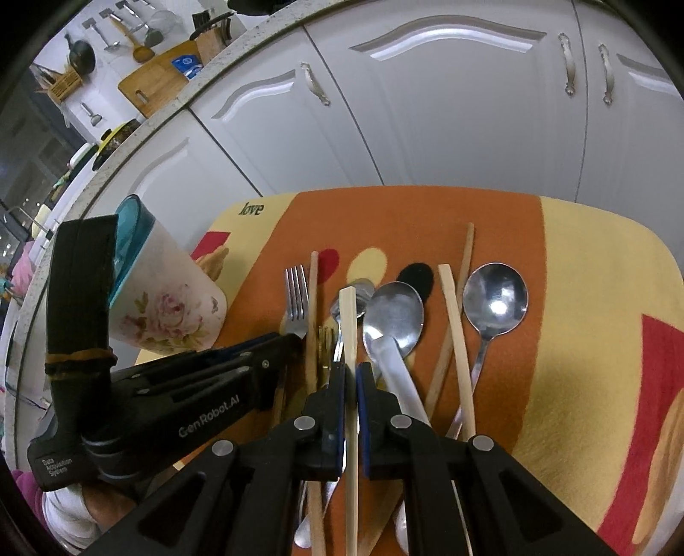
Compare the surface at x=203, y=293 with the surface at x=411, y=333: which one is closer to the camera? The surface at x=411, y=333
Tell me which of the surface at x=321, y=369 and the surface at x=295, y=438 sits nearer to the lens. The surface at x=295, y=438
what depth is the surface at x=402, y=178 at Around 53.9 centimeters
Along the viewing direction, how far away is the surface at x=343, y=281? Around 20.2 centimeters
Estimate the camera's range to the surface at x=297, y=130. Around 51.2 centimeters
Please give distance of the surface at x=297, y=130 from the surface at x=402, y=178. Around 26.9 centimeters
